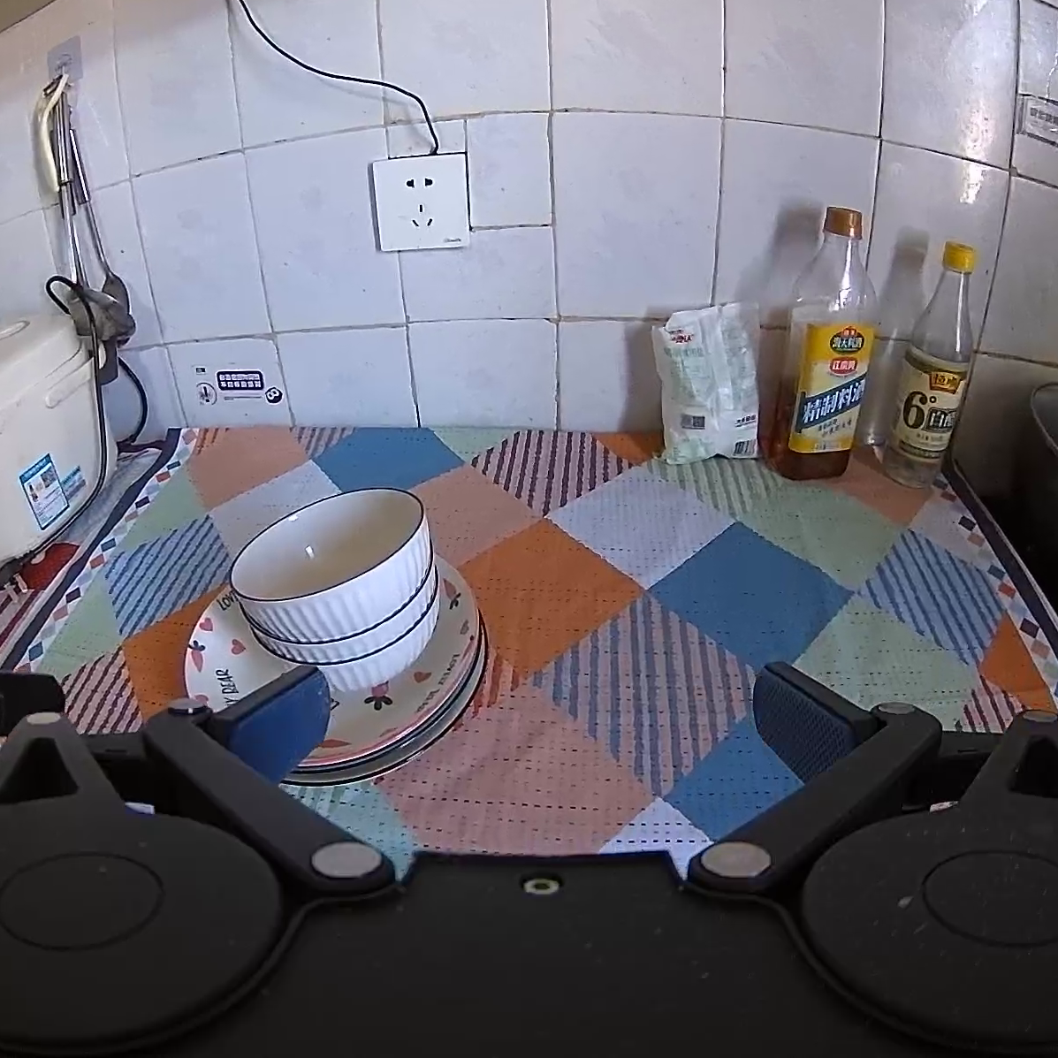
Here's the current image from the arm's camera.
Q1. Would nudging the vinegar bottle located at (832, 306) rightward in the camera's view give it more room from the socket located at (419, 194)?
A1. Yes.

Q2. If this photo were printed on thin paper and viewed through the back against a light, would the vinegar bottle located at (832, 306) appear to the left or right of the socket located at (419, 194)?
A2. Left.

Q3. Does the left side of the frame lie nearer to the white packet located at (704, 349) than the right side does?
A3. No.

